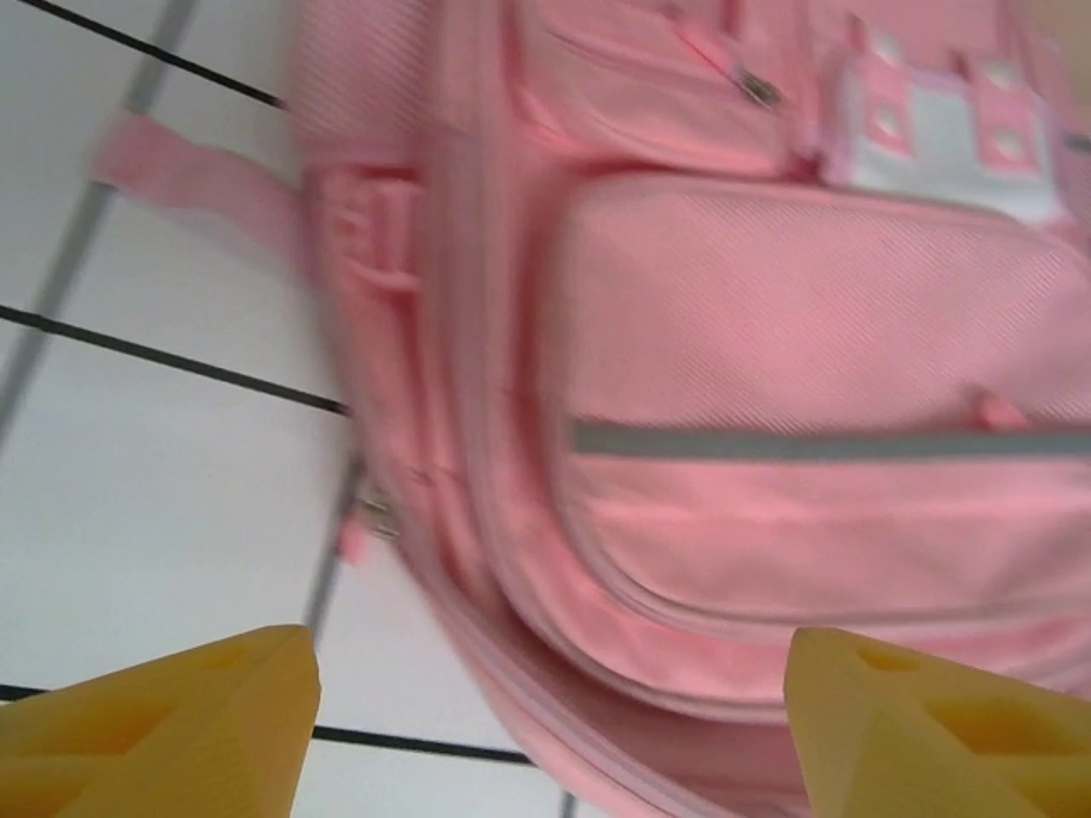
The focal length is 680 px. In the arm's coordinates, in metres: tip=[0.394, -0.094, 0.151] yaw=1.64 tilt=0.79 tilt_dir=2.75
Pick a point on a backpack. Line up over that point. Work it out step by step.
Backpack: pixel (767, 375)
Where the gripper would land: (373, 608)
Gap right in the picture ≈ 0.106 m
Gap up in the picture ≈ 0.071 m
Picture right, in the arm's axes = (cos(yaw), sin(yaw)) = (cos(1.64), sin(1.64)) = (-0.069, 0.998)
Picture up, in the arm's axes = (-sin(yaw), cos(yaw)) = (-0.998, -0.069)
Move = gap right × picture right + gap up × picture up = 0.106 × (-0.069, 0.998) + 0.071 × (-0.998, -0.069) = (-0.078, 0.101) m
Target = tip + move = (0.394, -0.094) + (-0.078, 0.101) = (0.316, 0.007) m
Distance to move = √((-0.078)² + 0.101²) = 0.128 m
Lined up to begin with (within 0.02 m)? 0.128 ≥ 0.02, so no
